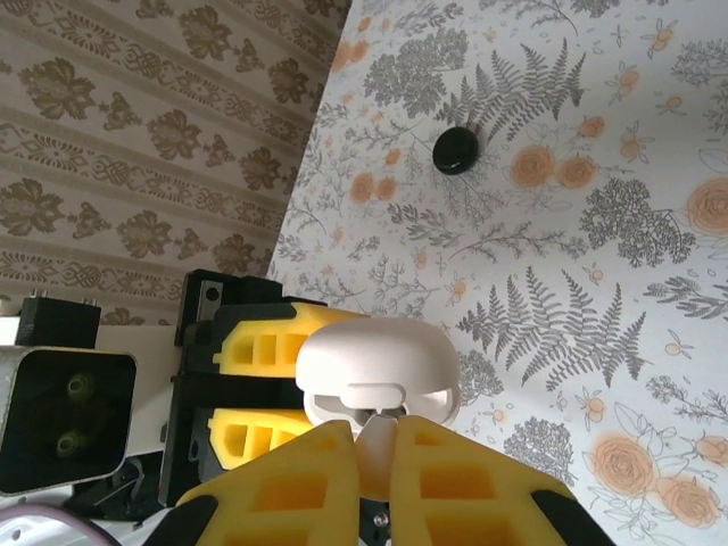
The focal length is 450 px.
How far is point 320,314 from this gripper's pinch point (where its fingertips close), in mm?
59

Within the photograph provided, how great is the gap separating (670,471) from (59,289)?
66.0 cm

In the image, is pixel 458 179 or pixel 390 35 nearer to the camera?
pixel 458 179

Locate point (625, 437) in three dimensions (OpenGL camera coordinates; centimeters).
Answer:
(18.6, -11.9, -31.7)

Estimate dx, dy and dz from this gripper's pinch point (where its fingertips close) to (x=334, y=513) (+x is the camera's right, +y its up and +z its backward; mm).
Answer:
(-5, 4, 35)

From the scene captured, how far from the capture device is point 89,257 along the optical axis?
0.572 m

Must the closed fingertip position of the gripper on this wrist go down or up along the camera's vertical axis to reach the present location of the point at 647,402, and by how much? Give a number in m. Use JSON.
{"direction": "down", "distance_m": 0.056}

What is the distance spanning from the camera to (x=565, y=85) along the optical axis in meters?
0.393

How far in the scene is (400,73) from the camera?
541 millimetres

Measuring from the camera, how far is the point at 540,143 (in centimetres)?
40.0

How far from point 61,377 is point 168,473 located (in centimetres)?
5.0

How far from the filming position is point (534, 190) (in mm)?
397

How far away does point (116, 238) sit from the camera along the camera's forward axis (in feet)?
1.925

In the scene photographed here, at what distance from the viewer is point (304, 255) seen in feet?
2.007

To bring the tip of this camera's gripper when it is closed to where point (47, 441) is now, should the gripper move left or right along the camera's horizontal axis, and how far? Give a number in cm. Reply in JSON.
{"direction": "left", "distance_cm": 9.9}

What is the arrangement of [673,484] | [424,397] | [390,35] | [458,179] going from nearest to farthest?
[424,397]
[673,484]
[458,179]
[390,35]

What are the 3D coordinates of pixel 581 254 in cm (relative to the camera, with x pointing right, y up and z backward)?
(17.5, 1.5, -36.0)

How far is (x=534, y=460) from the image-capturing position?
0.358 metres

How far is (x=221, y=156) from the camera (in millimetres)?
650

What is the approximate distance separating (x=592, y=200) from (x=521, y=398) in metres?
0.174

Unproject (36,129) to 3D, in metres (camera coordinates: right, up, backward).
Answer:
(-0.377, 0.164, -0.500)

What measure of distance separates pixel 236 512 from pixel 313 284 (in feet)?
1.743

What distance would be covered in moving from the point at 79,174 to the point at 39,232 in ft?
0.275

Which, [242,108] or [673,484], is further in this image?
[242,108]

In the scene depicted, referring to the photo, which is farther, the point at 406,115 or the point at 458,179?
the point at 406,115

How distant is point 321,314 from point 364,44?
559mm

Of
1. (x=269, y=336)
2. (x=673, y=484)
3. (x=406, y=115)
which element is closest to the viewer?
(x=269, y=336)
